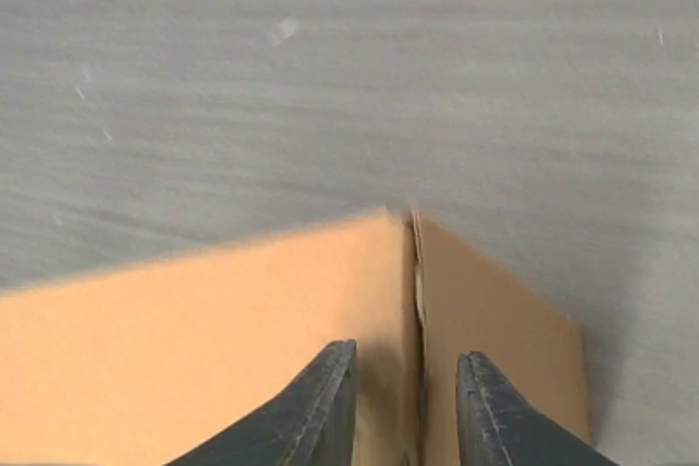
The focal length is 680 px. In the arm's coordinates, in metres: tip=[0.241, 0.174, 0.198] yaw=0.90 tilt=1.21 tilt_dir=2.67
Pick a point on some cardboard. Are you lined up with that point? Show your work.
Cardboard: at (110, 369)
Spot straight below the gripper: (407, 364)
Gap right in the image: about -0.089 m
Gap up in the image: about 0.003 m
Image right, in the arm's axes = (cos(yaw), sin(yaw)) = (cos(0.90), sin(0.90)) = (0.622, 0.783)
Image up, in the arm's axes = (-sin(yaw), cos(yaw)) = (-0.783, 0.622)
Move = gap right * image right + gap up * image up = -0.089 * (0.622, 0.783) + 0.003 * (-0.783, 0.622) = (-0.058, -0.068) m
Goal = tip + move = (0.241, 0.174) + (-0.058, -0.068) = (0.183, 0.106) m
Length of the move = sqrt((-0.058)^2 + (-0.068)^2) = 0.089 m
Lined up (within 0.02 m)? 0.089 >= 0.02, so no
